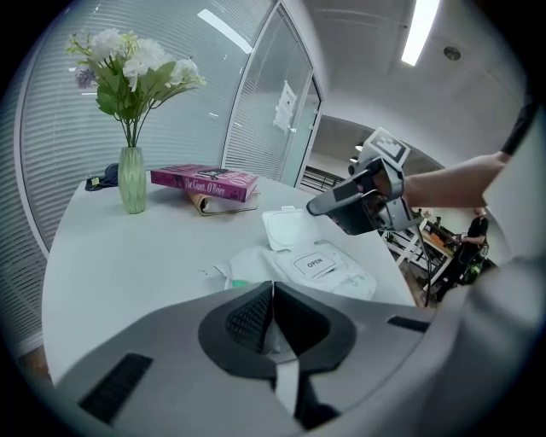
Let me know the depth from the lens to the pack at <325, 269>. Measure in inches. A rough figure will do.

5 inches

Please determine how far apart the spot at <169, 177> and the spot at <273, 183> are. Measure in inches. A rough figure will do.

24 inches

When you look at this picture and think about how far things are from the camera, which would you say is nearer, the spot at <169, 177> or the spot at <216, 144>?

the spot at <169, 177>

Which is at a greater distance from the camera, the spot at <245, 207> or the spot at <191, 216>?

the spot at <245, 207>

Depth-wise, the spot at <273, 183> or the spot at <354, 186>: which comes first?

the spot at <354, 186>

